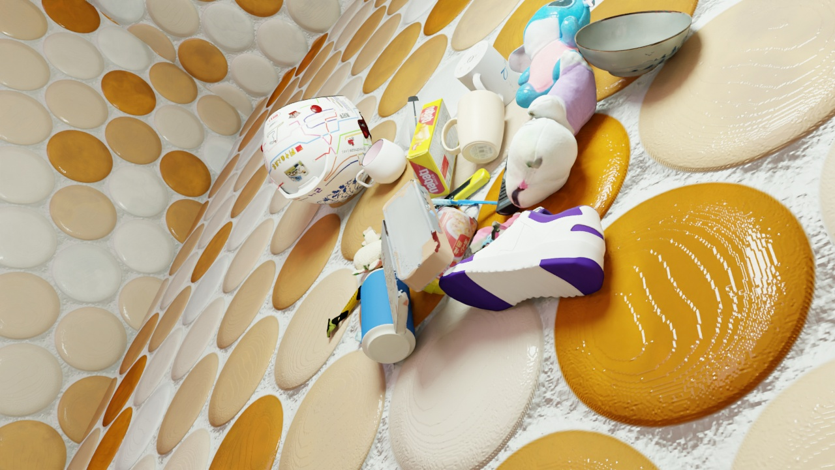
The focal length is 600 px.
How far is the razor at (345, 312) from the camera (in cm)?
110.1
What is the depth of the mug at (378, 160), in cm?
128.9
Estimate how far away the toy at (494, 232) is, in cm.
82.5
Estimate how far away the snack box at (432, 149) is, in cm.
107.5
